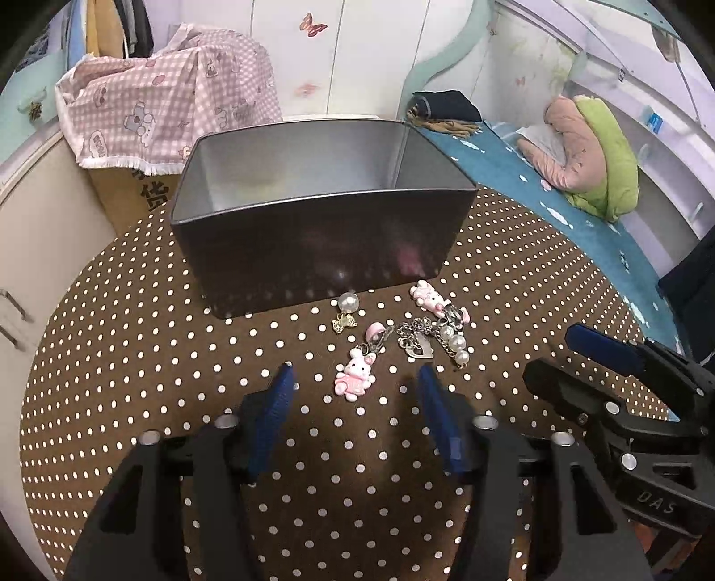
Query: What's the range from the camera to the surface at (523, 208)?
A) 122 millimeters
B) 250 millimeters
Result: B)
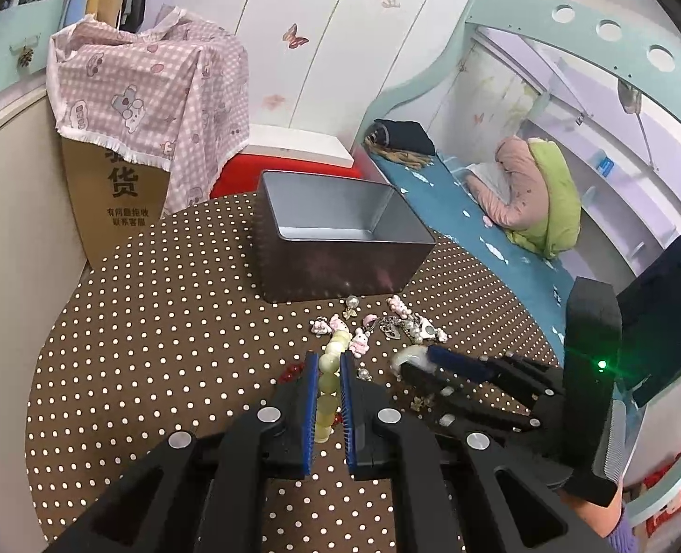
Query: What's the range from the camera to the surface at (458, 140)?
A) 1658 millimeters
B) 758 millimeters
C) 346 millimeters
D) 3631 millimeters
Result: A)
